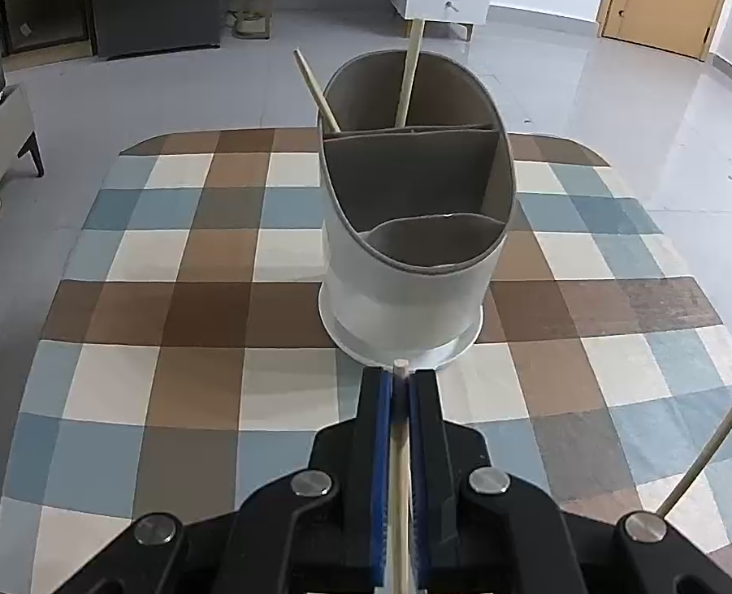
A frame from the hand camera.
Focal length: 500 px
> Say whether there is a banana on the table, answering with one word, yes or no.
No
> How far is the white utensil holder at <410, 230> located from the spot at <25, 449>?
Around 0.285 m
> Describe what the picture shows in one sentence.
A black gripper holds a thin wooden stick in front of a white divided holder with two more sticks in it, on a table with a brown, blue and cream checked surface.
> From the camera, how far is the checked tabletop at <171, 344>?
Around 0.336 m
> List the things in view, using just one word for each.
Holder, sticks, table, gripper, floor, door
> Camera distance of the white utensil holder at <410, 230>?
Around 0.267 m
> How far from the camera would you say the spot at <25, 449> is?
Around 0.264 m
